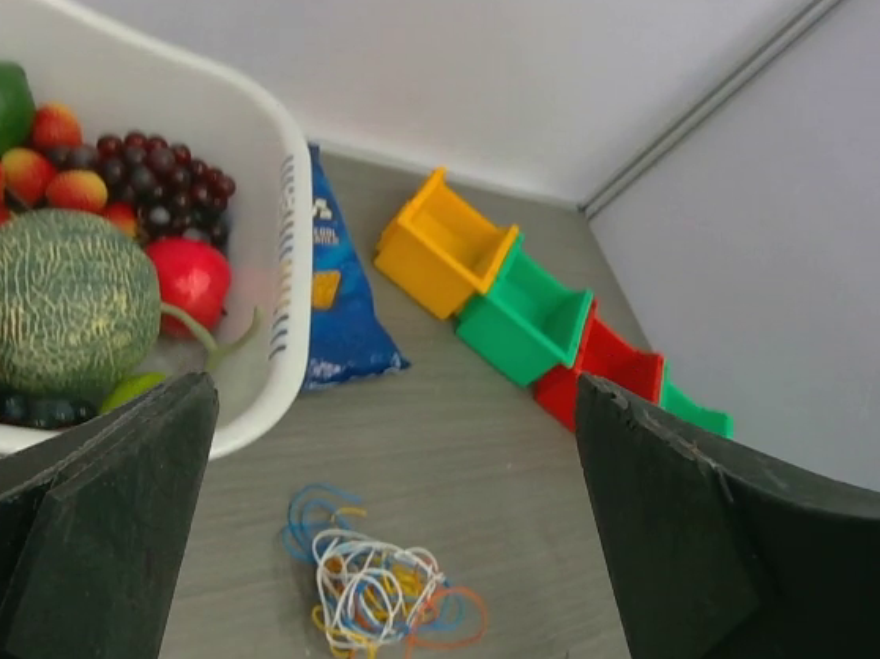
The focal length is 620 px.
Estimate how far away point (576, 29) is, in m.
0.750
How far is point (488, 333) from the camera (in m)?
0.678
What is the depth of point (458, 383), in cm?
66.1
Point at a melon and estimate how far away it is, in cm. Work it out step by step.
Position in the image: (60, 290)
Edge pixels: (50, 393), (70, 209)
Size in pixels = √((70 − 50)² + (393 − 209)²) = 185 px
Physical size ≈ 11.4 cm
Depth = focal length × physical size / size in pixels = 620 × 11.4 / 185 = 38.2 cm
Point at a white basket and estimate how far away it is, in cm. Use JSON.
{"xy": [123, 78], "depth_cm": 49.2}
